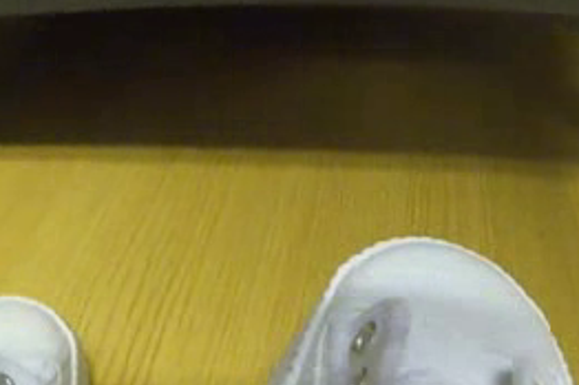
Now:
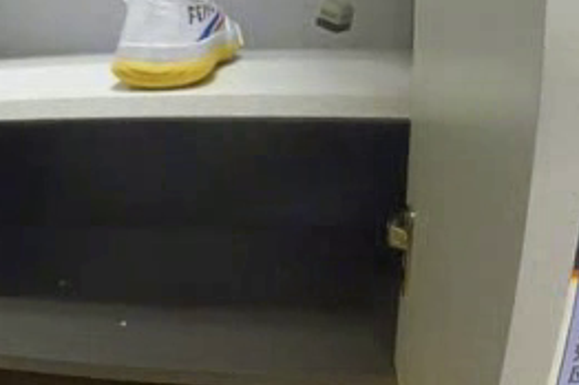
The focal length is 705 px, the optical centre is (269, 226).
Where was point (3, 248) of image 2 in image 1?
out of view
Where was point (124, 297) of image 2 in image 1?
out of view
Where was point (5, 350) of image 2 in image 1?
out of view
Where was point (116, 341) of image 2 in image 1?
out of view
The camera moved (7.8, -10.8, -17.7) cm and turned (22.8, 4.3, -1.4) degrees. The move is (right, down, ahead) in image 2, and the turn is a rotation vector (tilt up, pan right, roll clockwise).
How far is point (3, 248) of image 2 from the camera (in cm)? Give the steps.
Match in image 1: out of view, so can't triangulate
Estimated depth ~ 66.9 cm
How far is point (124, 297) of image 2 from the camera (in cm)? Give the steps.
Match in image 1: out of view, so can't triangulate
Estimated depth ~ 57.0 cm
